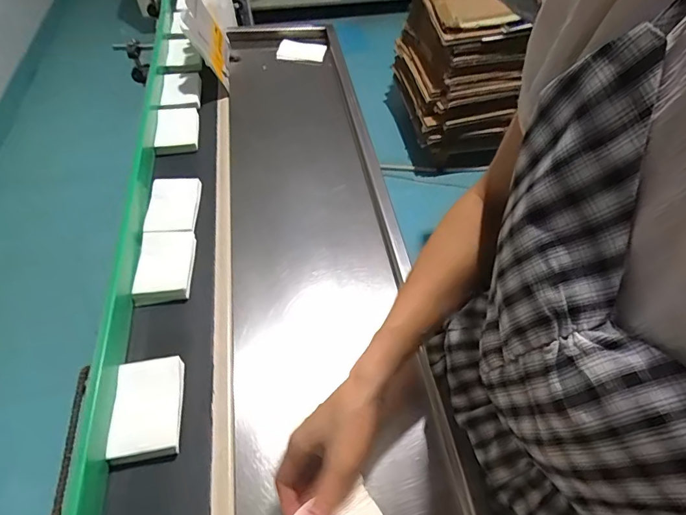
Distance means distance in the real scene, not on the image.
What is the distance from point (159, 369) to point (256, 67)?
2.461ft

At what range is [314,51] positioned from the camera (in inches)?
40.47

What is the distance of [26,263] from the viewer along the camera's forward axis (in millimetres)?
2056

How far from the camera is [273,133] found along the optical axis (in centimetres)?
87.7

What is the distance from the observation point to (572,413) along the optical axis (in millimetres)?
236

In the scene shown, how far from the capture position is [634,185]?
213mm

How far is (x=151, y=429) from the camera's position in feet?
1.492

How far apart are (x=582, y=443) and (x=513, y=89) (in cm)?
189.7

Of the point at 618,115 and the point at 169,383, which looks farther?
the point at 169,383

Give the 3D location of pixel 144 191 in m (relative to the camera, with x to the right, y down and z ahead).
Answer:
(-0.320, -0.107, 0.687)

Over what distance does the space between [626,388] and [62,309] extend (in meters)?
2.534

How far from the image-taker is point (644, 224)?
0.683 feet

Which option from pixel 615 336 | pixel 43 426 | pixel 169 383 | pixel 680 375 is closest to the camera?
pixel 680 375

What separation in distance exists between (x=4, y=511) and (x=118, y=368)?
1.937m

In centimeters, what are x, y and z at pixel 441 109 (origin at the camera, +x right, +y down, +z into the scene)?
(42.7, -64.0, 184.3)

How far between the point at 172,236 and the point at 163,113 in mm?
306

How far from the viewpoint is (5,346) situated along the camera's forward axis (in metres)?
1.923

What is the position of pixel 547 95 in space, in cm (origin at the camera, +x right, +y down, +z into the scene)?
(12.0, -9.6, 25.1)

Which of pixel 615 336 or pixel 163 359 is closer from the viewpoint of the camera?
pixel 615 336

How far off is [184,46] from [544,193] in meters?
0.996

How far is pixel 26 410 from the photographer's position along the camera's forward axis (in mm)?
1898

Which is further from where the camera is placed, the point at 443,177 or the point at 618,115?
the point at 443,177

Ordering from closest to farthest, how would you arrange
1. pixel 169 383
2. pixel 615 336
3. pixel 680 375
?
pixel 680 375, pixel 615 336, pixel 169 383
